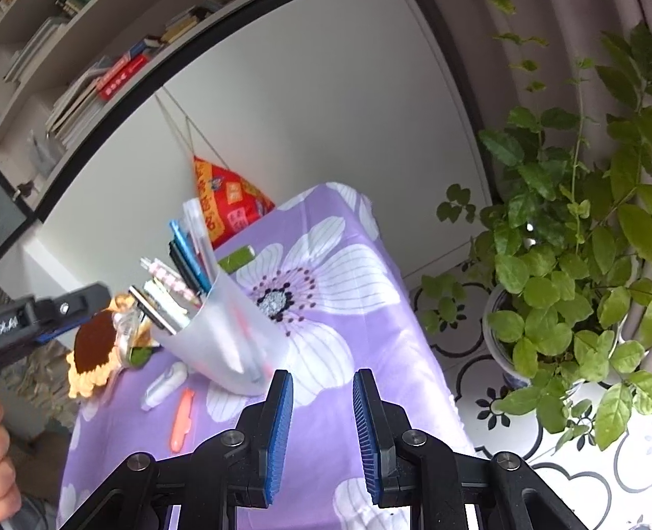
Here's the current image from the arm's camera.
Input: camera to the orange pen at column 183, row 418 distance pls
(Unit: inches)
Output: Roughly 10.0 in
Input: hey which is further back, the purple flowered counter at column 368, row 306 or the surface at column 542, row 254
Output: The surface at column 542, row 254
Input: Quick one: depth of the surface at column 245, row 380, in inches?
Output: Roughly 8.9 in
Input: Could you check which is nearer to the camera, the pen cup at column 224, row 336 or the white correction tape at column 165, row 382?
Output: The pen cup
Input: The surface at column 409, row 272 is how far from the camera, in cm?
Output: Roughly 87.8 cm
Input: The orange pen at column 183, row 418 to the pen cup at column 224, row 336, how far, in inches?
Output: Roughly 5.1 in
